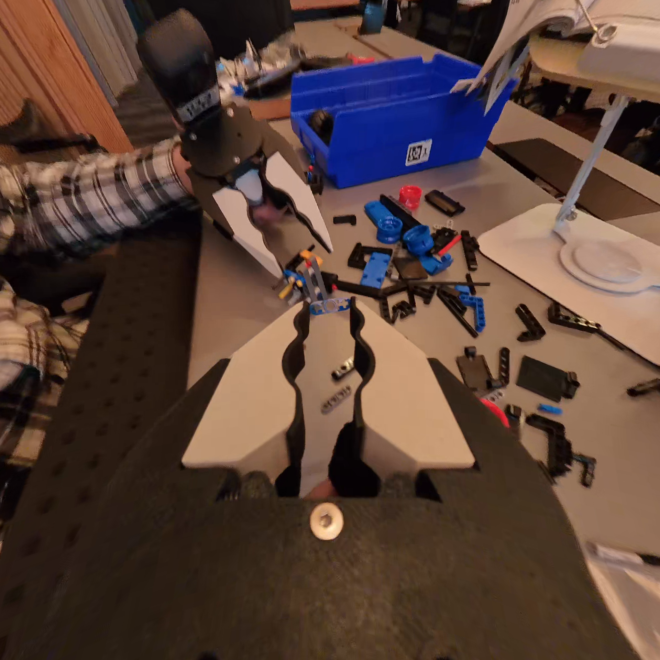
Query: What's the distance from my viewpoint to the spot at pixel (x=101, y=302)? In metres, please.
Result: Roughly 0.287 m.
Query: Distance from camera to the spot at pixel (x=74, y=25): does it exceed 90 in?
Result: Yep.
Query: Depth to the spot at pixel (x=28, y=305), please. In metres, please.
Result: Roughly 0.287 m.
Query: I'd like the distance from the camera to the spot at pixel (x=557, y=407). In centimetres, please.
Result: Roughly 22.1 cm.
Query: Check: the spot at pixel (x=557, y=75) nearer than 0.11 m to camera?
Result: Nope.
